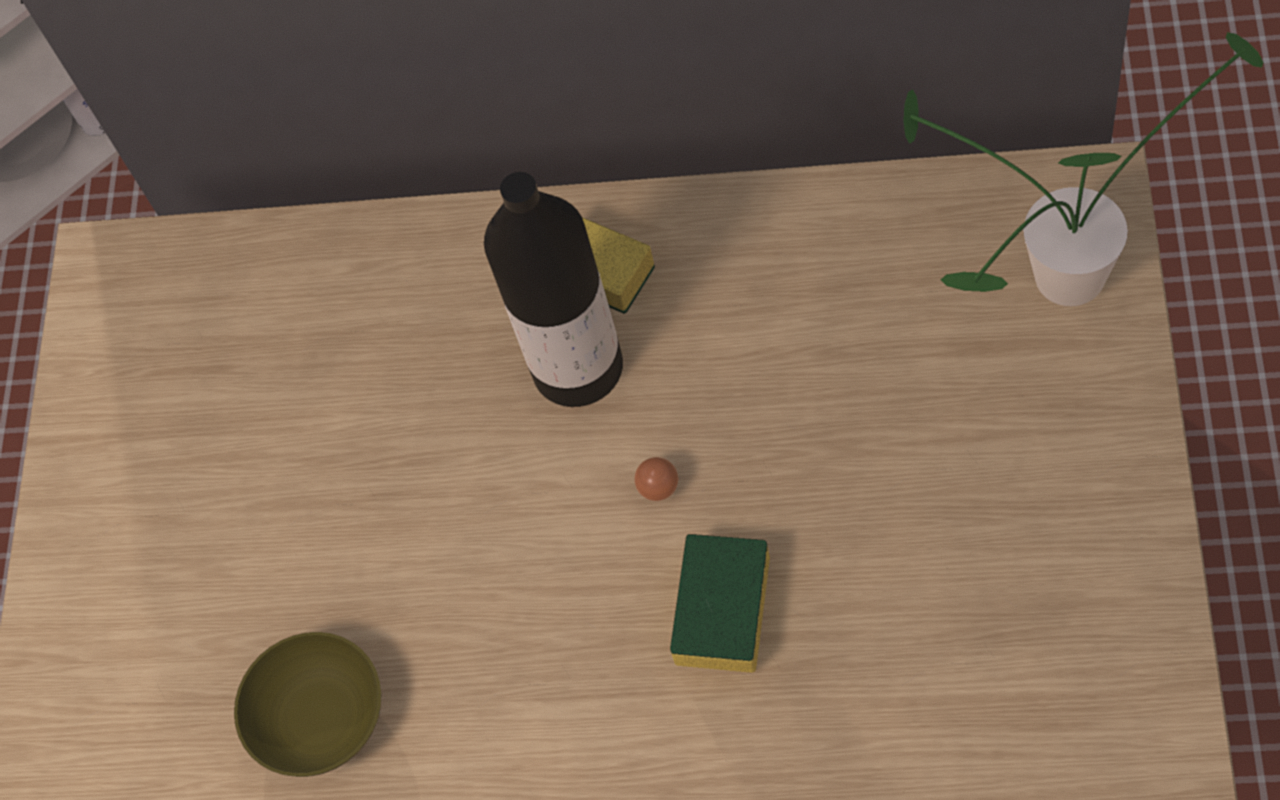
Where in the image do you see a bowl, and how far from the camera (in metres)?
(307, 704), 1.805 metres

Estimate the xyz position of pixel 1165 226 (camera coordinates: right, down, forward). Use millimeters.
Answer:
(726, -240, 2818)

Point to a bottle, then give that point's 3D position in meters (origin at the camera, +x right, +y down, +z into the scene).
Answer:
(553, 293), at (-0.073, -0.090, 1.724)

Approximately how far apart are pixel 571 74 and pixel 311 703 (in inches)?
29.39

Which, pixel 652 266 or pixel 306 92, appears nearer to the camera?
pixel 652 266

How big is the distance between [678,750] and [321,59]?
85.1cm

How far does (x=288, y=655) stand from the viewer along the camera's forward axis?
180.8cm

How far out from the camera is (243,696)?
178.5cm

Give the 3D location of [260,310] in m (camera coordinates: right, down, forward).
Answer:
(-0.373, -0.088, 2.003)

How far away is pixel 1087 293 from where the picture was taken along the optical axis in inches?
73.40

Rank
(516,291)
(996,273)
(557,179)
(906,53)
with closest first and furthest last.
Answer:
(516,291) < (996,273) < (906,53) < (557,179)

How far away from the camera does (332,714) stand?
1797mm

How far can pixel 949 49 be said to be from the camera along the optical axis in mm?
2133

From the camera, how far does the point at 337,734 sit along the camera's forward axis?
1.788 metres

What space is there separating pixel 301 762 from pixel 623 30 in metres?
0.818

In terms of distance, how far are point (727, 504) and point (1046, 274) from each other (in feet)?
1.164

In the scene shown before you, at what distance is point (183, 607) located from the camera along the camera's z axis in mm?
1868

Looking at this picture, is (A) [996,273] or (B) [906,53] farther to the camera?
(B) [906,53]

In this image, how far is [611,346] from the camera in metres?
1.864
